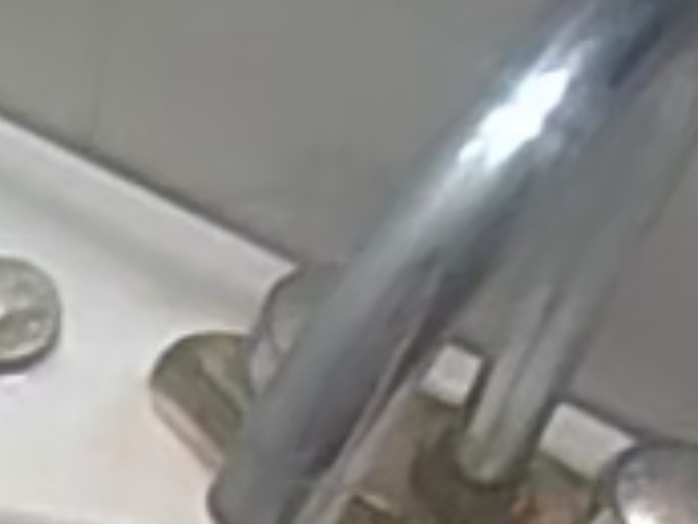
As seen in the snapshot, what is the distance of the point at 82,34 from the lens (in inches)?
26.65

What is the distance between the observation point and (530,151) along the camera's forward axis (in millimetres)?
402

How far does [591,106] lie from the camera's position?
420 mm

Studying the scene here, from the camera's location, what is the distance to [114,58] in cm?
67.7

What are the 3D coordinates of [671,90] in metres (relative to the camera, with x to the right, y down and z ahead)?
(0.069, -0.037, 0.513)

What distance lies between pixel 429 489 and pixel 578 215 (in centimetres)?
12.4

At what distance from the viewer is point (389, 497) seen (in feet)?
2.117

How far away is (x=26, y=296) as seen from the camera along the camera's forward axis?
675 mm

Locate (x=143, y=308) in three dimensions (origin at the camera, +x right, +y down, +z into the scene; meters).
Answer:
(-0.061, 0.014, 0.694)

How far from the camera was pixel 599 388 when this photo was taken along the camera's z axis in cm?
67.5

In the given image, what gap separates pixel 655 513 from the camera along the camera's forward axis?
0.621 m

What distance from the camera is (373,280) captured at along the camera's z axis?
15.78 inches

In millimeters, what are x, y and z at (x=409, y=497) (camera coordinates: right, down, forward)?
(16, 65, 644)
